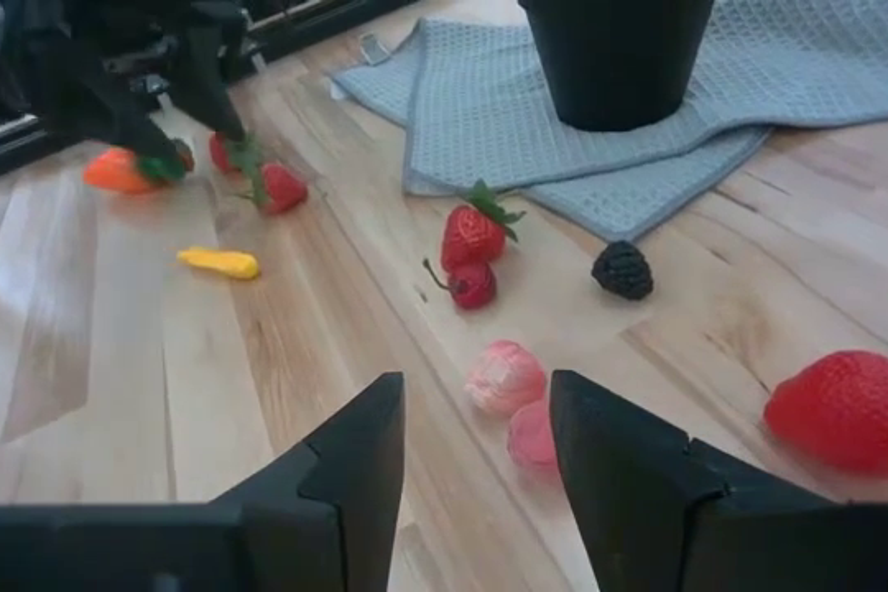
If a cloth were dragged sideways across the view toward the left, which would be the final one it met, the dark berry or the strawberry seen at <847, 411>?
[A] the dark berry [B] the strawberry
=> A
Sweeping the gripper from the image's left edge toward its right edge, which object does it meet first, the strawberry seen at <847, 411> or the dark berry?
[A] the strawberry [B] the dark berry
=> B
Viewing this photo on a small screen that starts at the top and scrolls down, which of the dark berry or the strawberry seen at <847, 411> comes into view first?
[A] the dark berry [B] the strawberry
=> A
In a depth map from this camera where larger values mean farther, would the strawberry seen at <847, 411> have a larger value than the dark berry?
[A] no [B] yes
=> A
